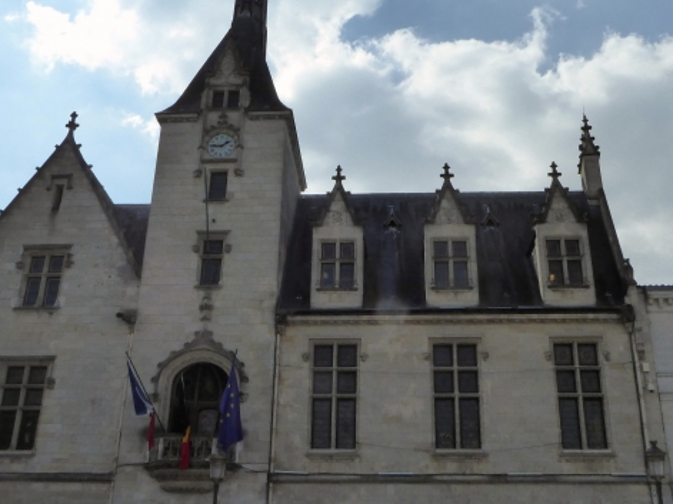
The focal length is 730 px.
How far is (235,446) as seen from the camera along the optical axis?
2463 cm

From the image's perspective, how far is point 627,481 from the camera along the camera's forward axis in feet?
77.5

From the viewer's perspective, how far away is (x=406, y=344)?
2603cm

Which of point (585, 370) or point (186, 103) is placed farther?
point (186, 103)

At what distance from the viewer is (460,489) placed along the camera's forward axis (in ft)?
78.8

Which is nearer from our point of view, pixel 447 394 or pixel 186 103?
pixel 447 394

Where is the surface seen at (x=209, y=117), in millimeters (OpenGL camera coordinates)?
(-5218, 5519, -30180)

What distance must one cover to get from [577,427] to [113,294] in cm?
1722

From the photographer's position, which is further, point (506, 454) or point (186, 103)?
point (186, 103)

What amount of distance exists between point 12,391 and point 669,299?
23789 mm

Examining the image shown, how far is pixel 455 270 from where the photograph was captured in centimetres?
2727

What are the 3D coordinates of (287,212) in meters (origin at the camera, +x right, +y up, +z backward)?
(-1.98, 1.64, -29.98)

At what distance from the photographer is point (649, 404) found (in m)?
24.5

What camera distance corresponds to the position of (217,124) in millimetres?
29913

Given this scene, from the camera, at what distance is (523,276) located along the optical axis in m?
27.6

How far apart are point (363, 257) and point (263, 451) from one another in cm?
827

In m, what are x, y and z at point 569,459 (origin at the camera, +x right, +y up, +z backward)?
(7.63, -6.79, -24.06)

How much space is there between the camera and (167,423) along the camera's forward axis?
83.6ft

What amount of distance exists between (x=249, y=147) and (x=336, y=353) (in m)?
9.20

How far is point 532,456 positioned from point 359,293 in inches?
321

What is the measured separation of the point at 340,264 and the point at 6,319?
41.6 ft
